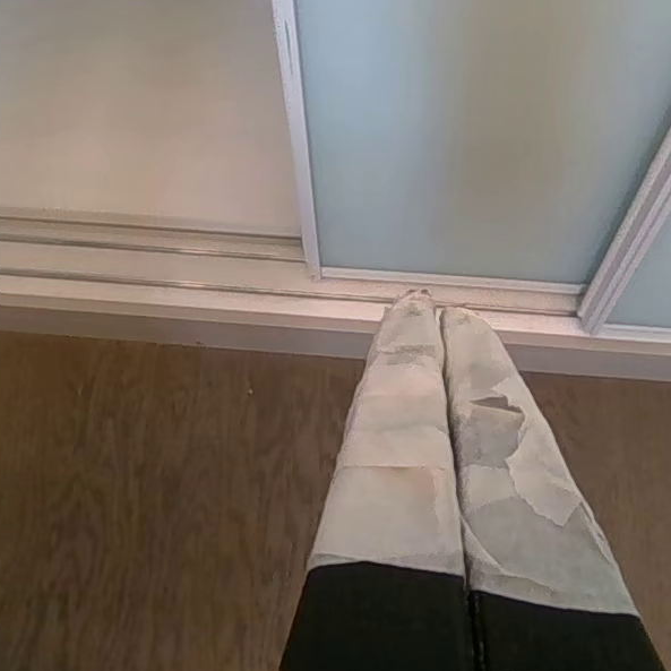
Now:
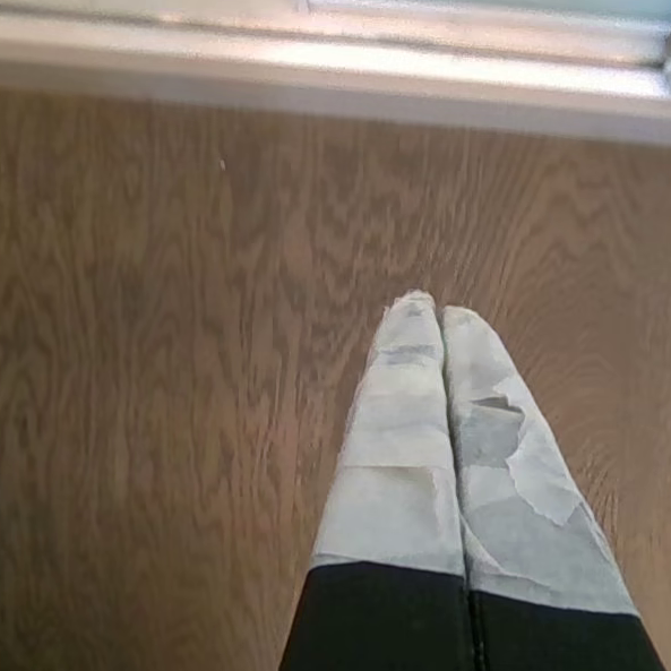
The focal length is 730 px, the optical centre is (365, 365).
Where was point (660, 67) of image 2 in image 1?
[575, 314]
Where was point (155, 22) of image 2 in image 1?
[210, 288]
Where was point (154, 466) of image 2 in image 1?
[176, 639]
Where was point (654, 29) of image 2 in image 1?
[568, 289]
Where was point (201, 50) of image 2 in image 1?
[243, 306]
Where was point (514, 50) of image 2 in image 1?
[468, 305]
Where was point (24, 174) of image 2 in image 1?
[95, 398]
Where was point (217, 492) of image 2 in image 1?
[230, 663]
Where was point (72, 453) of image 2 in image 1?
[105, 626]
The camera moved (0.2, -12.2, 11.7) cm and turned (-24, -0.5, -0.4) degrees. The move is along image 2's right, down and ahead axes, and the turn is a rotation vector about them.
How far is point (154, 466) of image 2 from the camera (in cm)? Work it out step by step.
Same point in image 1: (176, 639)
Lens distortion: small
Without the rotation = (176, 639) rotated by (24, 0.5, 0.4) degrees = (194, 320)
Shift in y = 320 - 466 = -146 px
Pixels from centre = 320 - 365 = -45 px
Depth = (focal length · move down - pixels from centre · move ahead) / shift = (730 · (-12.2) - (-45) · 11.7) / (-146) = (-8906 - (-526.5)) / (-146) = -8379.5 / (-146) = 57.4 cm
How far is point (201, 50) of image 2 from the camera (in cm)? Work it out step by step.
Same point in image 1: (243, 306)
Lens distortion: small
Without the rotation = (243, 306) rotated by (24, 0.5, 0.4) degrees = (235, -34)
Shift in y = -34 - 50 = -84 px
Pixels from centre = -34 - 365 = -399 px
Depth = (focal length · move down - pixels from centre · move ahead) / shift = (730 · (-12.2) - (-399) · 11.7) / (-84) = (-8906 - (-4668.3)) / (-84) = -4237.7 / (-84) = 50.4 cm
